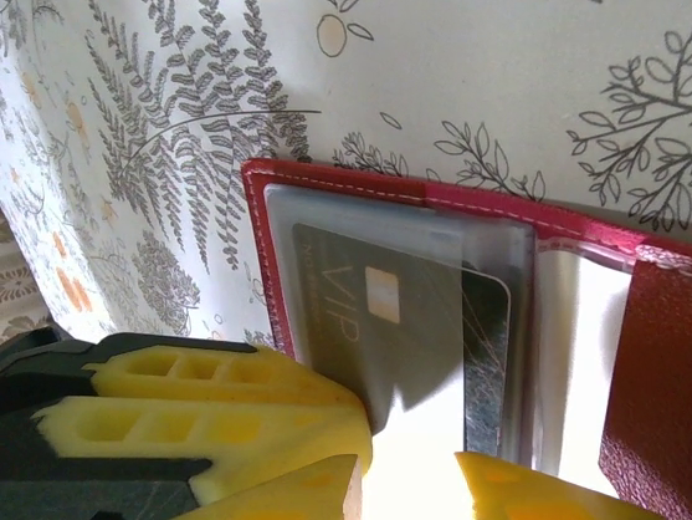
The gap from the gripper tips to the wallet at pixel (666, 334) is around 2.1 inches.
